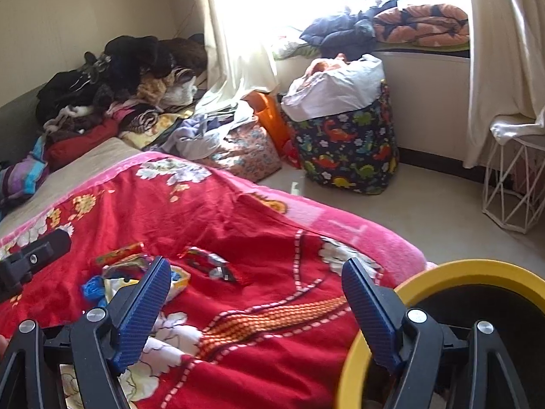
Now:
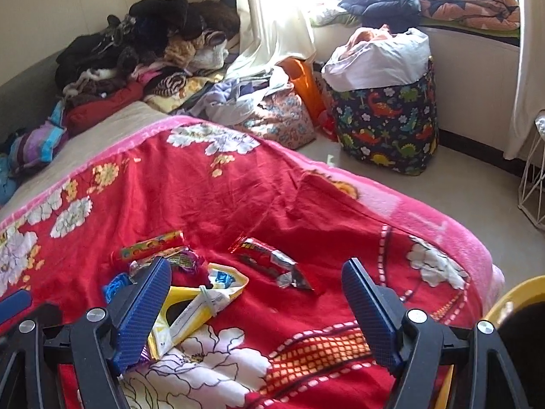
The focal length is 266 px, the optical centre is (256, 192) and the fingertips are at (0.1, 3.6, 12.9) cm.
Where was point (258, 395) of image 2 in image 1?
[191, 356]
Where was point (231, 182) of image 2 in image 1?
[184, 205]
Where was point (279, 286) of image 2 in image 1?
[212, 279]
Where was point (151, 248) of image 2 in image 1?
[119, 255]
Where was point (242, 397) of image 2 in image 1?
[178, 358]
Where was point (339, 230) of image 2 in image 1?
[262, 235]
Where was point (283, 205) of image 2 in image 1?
[221, 220]
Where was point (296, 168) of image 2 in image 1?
[237, 191]
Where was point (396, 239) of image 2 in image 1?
[309, 240]
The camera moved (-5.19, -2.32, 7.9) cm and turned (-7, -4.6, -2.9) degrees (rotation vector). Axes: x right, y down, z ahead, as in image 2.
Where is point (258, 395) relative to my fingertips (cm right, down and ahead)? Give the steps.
In image 1: (191, 356)
Lens distortion: too large to triangulate
Depth ≈ 15.2 cm
Right of the camera ≈ 0.2 cm
Down from the camera ≈ 14.8 cm
Offset = (right, down, depth) - fingertips = (0.2, 14.8, 15.2) - (0.1, 3.6, 12.9) = (0.1, 11.2, 2.3) cm
Would the fingertips close on that exact spot? no
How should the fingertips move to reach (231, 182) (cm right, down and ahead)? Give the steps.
In image 1: (184, 205)
Lens distortion: too large to triangulate
Depth ≈ 36.9 cm
Right of the camera = (x - centre x) * depth / focal length = (231 - 256) * 36.9 / 266 = -3.5 cm
Down from the camera = (y - centre y) * depth / focal length = (182 - 192) * 36.9 / 266 = -1.4 cm
Offset = (right, down, depth) - fingertips = (-3.5, -1.4, 36.9) - (0.1, 3.6, 12.9) = (-3.6, -5.0, 24.0) cm
Would the fingertips close on that exact spot? no
